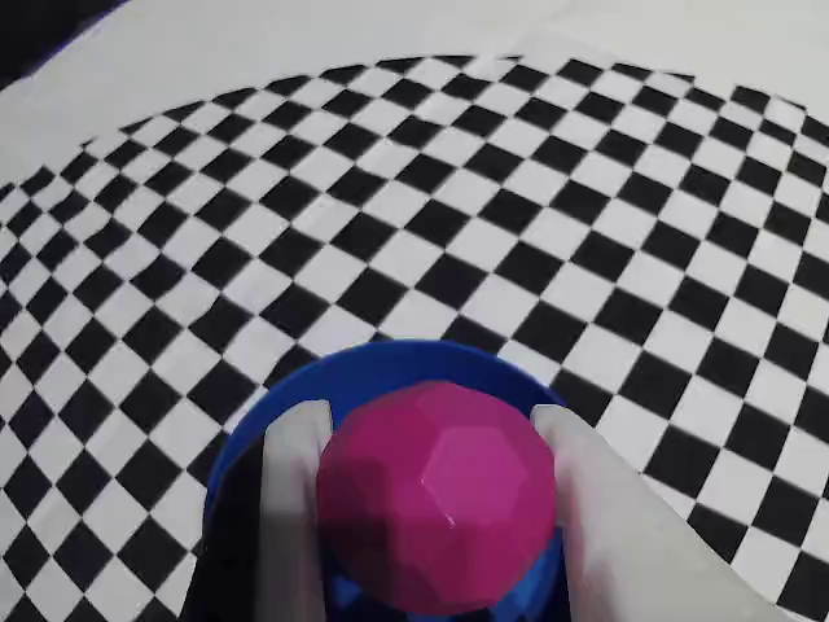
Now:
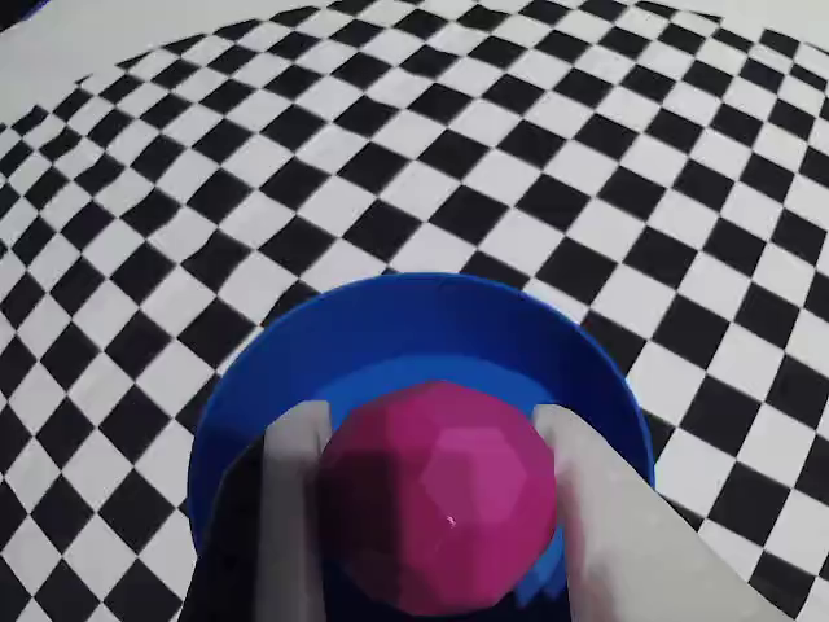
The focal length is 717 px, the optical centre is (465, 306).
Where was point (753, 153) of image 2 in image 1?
[719, 212]
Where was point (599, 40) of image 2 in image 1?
[575, 106]
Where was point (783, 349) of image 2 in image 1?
[742, 398]
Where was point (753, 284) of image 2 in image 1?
[715, 338]
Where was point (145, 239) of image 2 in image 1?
[153, 302]
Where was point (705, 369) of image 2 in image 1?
[668, 420]
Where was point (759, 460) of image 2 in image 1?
[719, 501]
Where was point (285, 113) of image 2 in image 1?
[281, 183]
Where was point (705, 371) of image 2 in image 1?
[668, 421]
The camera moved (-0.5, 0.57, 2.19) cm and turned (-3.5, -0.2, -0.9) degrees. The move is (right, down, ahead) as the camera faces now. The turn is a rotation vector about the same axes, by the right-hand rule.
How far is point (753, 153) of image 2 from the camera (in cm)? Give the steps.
Match in image 1: (719, 212)
Lens distortion: too large to triangulate
Estimated depth ≈ 25.2 cm
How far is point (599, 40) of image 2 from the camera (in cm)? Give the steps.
Match in image 1: (575, 106)
Lens distortion: too large to triangulate
Estimated depth ≈ 29.2 cm
